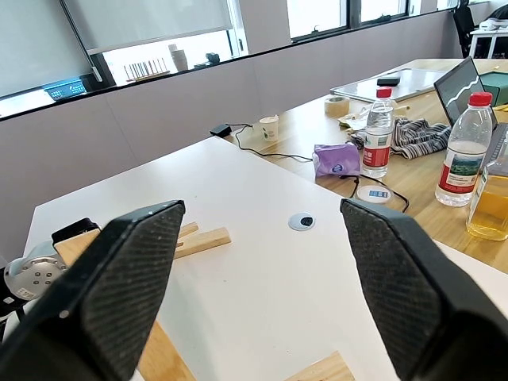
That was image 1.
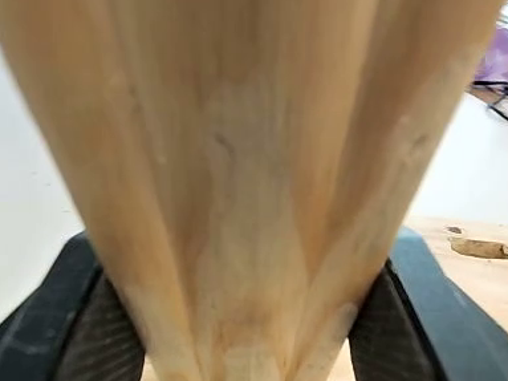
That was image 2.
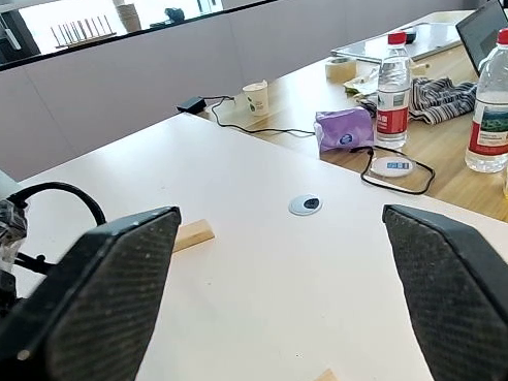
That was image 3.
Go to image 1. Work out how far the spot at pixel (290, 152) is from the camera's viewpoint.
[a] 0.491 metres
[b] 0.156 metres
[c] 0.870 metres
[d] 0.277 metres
[c] 0.870 metres

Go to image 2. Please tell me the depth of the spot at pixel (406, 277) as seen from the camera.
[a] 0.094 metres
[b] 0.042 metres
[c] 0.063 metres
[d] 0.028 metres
[c] 0.063 metres

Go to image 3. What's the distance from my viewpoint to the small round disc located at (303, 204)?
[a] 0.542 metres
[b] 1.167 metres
[a] 0.542 metres

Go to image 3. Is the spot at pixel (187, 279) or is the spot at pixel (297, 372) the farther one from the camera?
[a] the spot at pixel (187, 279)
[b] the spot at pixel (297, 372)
[a] the spot at pixel (187, 279)

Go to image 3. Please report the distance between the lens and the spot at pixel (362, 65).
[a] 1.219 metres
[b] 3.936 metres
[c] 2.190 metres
[a] 1.219 metres

